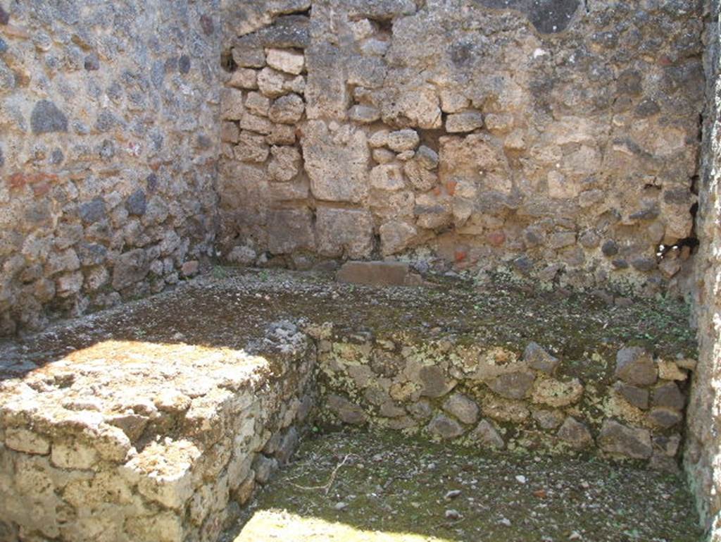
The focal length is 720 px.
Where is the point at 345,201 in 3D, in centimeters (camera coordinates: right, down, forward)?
(-8, -37, 381)

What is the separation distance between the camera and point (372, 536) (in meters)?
2.37

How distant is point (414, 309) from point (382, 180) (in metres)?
0.79

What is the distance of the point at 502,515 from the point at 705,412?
0.78 meters

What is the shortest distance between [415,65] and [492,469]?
6.48 feet

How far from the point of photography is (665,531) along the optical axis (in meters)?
2.40

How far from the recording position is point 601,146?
3381 millimetres

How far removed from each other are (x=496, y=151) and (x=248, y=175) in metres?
1.34

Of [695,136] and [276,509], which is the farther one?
[695,136]

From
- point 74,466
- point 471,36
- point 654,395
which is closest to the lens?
point 74,466

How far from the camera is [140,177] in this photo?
10.9 feet

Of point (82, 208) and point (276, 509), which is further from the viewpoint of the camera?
point (82, 208)

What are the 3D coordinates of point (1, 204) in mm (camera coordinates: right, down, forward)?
(-1294, -238, 2600)

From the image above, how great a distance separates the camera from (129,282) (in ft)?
10.8

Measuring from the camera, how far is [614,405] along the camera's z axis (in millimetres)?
2799

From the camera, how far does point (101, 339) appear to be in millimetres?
2795

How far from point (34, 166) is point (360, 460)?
1681 mm

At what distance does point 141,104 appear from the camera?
329 centimetres

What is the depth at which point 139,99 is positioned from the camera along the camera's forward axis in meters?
3.28

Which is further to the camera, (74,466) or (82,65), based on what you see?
(82,65)

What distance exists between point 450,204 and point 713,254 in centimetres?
137

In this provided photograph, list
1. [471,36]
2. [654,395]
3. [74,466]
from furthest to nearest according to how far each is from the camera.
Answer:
[471,36] > [654,395] > [74,466]

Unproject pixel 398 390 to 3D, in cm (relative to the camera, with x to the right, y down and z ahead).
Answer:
(16, 50, 300)
